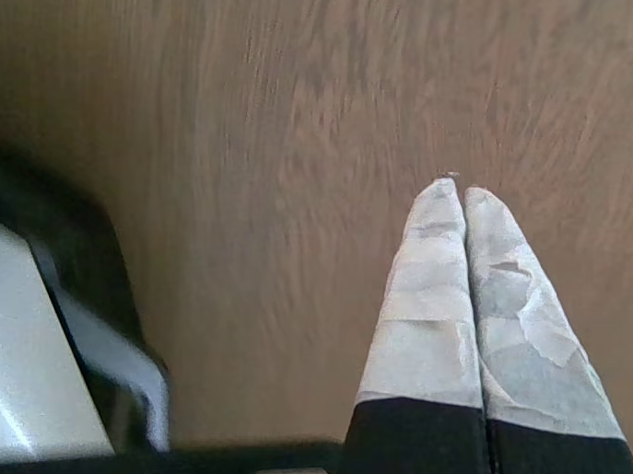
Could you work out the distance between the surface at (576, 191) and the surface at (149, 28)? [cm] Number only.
52.7

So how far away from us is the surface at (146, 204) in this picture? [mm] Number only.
665

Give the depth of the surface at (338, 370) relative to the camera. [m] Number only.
0.813

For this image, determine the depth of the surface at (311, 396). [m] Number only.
0.828

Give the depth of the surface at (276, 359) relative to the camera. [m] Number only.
0.789

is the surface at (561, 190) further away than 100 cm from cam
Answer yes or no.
No

